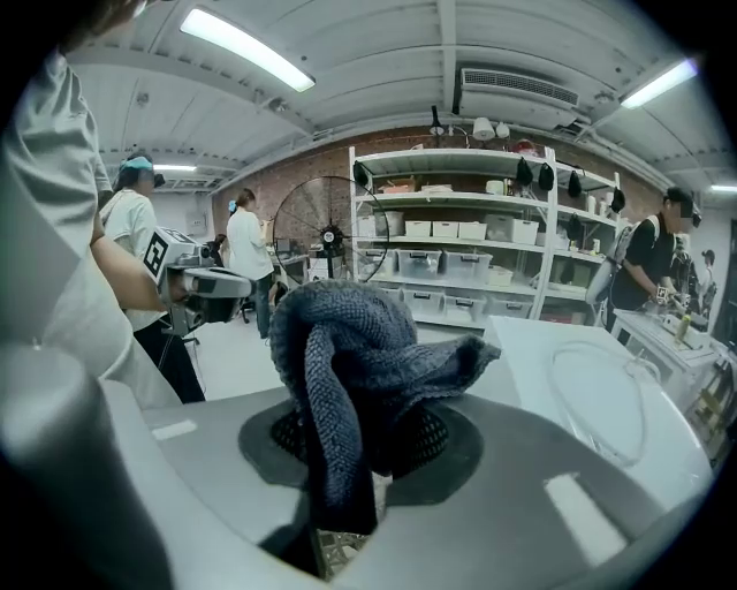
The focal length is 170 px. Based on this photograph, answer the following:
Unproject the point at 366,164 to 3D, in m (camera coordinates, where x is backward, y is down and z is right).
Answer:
(-1.637, -1.382, 0.002)

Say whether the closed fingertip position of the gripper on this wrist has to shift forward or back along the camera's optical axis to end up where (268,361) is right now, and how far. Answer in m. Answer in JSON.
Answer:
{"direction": "forward", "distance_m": 1.353}

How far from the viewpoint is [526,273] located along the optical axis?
1724mm

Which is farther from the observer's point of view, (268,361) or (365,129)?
(365,129)

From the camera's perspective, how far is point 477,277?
5.050 ft

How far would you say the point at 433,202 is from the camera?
5.688 feet

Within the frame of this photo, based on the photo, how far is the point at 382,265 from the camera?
1817 millimetres

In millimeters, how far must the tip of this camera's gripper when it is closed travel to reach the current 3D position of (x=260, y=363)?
1762

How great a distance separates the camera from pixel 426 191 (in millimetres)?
1437

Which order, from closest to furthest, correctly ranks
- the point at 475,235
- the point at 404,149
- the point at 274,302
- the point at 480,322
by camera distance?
the point at 475,235, the point at 480,322, the point at 404,149, the point at 274,302

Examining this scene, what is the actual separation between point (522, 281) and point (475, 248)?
2.278 feet

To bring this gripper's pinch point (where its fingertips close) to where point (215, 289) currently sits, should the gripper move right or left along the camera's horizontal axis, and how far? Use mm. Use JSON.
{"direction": "left", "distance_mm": 194}

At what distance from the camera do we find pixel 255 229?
1.43 metres

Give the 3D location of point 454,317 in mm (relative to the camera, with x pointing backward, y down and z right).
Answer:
(-1727, 275, 935)

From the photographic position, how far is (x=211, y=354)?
1.43 meters

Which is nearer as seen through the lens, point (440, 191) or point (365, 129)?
point (440, 191)

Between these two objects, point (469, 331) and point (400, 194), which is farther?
point (469, 331)

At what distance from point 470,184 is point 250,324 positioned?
130.77 inches

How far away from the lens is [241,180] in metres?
2.93

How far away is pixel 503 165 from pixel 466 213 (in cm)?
69.6

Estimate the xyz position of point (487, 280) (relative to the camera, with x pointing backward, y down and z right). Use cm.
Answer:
(-149.1, -10.8, 117.9)

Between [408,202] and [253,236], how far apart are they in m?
1.60

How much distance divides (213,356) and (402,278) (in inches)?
85.49

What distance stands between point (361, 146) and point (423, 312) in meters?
2.38

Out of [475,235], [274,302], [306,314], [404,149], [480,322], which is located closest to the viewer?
[306,314]

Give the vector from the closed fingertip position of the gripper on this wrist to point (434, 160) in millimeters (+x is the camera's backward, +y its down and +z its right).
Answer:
(-1354, -1390, 702)

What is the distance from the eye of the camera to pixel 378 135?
6.205 feet
